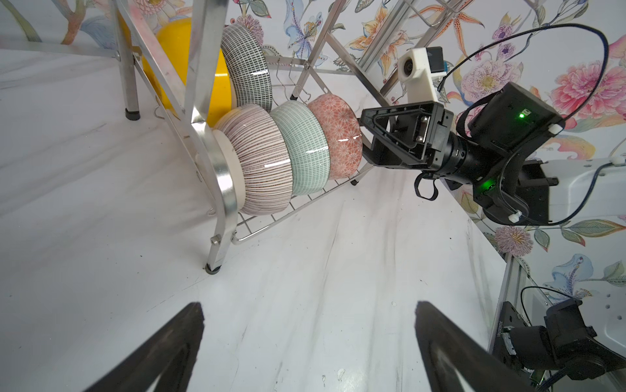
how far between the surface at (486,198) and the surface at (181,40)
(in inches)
Approximately 15.5 in.
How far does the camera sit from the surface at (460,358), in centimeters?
Close to 6.8 cm.
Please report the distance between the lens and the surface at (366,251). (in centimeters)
38.8 cm from the camera.
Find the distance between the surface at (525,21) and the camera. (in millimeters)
Close to 519 mm.
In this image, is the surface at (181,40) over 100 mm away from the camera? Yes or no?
yes
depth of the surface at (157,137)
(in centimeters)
I'd say 30.8 cm.
